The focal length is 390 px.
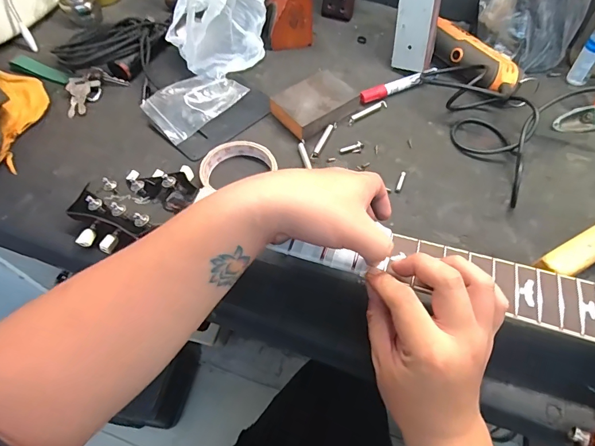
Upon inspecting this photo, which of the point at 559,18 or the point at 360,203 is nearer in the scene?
the point at 360,203

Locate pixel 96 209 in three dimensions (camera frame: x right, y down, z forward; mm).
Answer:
(-202, -14, 411)

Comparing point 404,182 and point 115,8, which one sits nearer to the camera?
point 404,182

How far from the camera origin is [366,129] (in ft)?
1.670

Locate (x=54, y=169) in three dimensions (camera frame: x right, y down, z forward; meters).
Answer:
(-0.280, -0.063, 0.477)

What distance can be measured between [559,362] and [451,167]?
9.68 inches

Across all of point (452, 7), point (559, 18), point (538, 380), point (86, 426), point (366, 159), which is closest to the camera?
point (86, 426)

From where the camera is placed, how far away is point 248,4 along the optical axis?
21.87 inches

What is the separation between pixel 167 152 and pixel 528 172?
1.486 feet

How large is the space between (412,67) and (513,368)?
420 millimetres

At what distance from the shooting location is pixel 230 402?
40.94 inches

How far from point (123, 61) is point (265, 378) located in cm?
83.9

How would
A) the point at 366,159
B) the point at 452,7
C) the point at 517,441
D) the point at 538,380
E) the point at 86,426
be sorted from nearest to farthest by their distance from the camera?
the point at 86,426 < the point at 538,380 < the point at 366,159 < the point at 452,7 < the point at 517,441

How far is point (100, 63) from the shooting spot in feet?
1.817

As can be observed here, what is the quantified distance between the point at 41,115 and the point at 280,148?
0.310 m

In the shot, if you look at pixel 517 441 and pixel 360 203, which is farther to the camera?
pixel 517 441

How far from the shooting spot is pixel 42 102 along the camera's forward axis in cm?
53.1

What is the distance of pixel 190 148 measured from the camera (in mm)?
493

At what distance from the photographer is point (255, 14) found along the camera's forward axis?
554 millimetres

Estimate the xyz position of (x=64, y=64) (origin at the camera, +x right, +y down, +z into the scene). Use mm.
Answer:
(-317, -218, 561)

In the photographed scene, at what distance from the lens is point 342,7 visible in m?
0.625

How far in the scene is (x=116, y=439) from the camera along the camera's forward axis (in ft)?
3.118

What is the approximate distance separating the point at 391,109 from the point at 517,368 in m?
0.356
